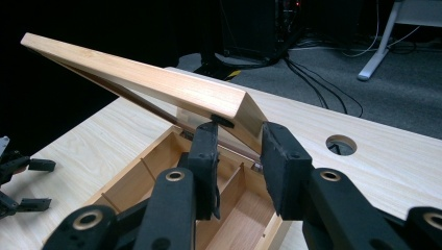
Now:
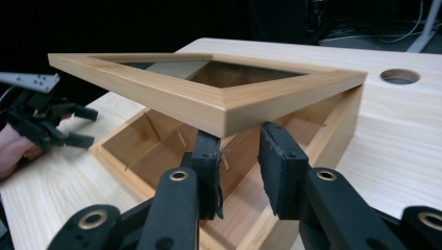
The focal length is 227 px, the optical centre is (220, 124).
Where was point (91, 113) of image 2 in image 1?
[48, 163]
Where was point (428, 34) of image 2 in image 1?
[383, 52]
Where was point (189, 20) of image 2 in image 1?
[159, 25]
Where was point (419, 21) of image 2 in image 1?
[376, 37]
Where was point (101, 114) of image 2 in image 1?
[60, 162]
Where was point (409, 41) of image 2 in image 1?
[367, 56]
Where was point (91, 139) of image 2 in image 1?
[47, 201]
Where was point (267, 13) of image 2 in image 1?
[239, 21]
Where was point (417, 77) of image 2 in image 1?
[355, 147]
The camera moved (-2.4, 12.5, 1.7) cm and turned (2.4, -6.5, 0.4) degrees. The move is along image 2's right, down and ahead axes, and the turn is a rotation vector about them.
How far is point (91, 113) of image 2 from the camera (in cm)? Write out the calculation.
Same point in image 1: (48, 163)
Lens distortion: small
Corrected for the turn = (48, 163) rotated by (-2.4, 6.5, -0.4) degrees = (85, 171)
Parallax in y = 171 - 113 = 58 px
Pixels from centre = 171 - 124 = 47 px
Depth = (focal length · move down - pixels from centre · move ahead) / parallax = (227 · 12.5 - 47 · 1.7) / 58 = (2837.5 - 79.9) / 58 = 2757.6 / 58 = 47.5 cm
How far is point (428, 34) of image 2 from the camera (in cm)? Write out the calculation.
Same point in image 1: (383, 52)
Lens distortion: small
Corrected for the turn = (383, 52) rotated by (-2.4, 6.5, -0.4) degrees = (423, 55)
Parallax in y = 55 - 34 = 21 px
Pixels from centre = 55 - 124 = -69 px
Depth = (focal length · move down - pixels from centre · move ahead) / parallax = (227 · 12.5 - (-69) · 1.7) / 21 = (2837.5 - (-117.3)) / 21 = 2954.8 / 21 = 140.7 cm
